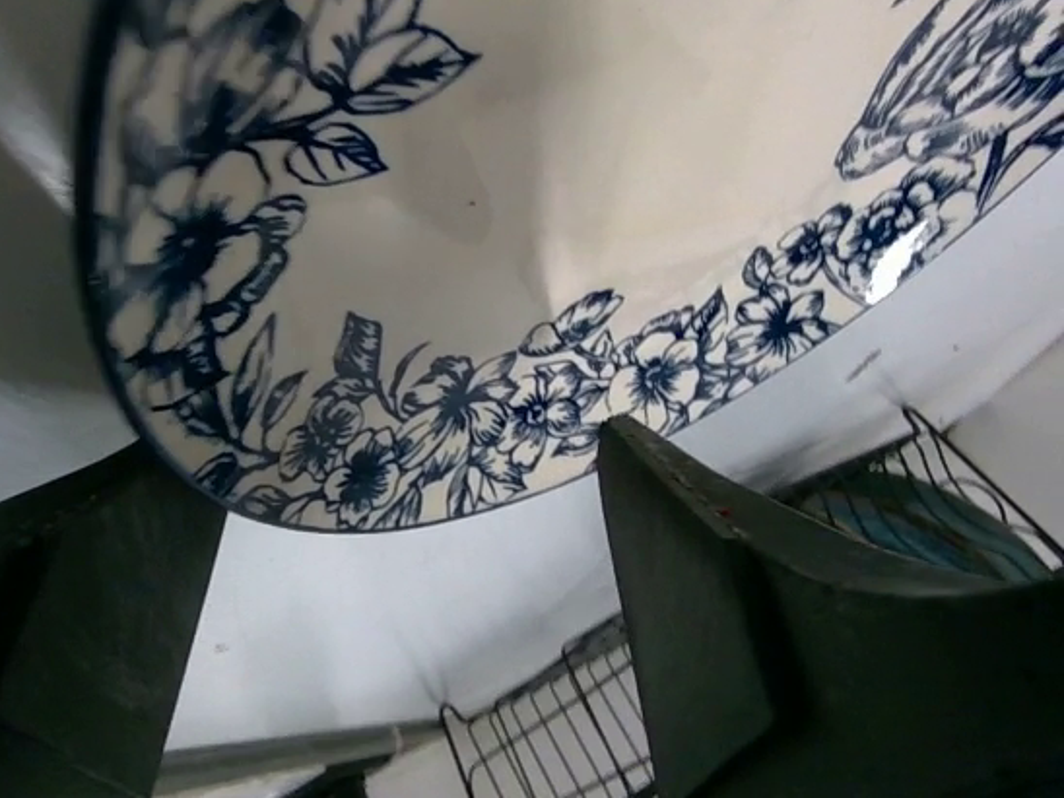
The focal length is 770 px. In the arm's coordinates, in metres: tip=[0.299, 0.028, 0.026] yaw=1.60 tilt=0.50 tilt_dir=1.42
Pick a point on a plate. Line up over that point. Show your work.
Plate: pixel (470, 162)
Spot straight below the gripper: (403, 409)
Gap right in the picture ~ 0.016 m
Gap up in the picture ~ 0.055 m
Picture right, in the arm's axes = (cos(yaw), sin(yaw)) = (cos(1.60), sin(1.60)) = (-0.029, 1.000)
Picture up, in the arm's axes = (-sin(yaw), cos(yaw)) = (-1.000, -0.029)
Move = gap right * picture right + gap up * picture up = 0.016 * (-0.029, 1.000) + 0.055 * (-1.000, -0.029) = (-0.055, 0.014) m
New position = tip + move = (0.299, 0.028) + (-0.055, 0.014) = (0.244, 0.042) m
Distance to move = sqrt((-0.055)**2 + 0.014**2) = 0.057 m
Lined up before moving (within 0.02 m)? 0.057 >= 0.02, so no
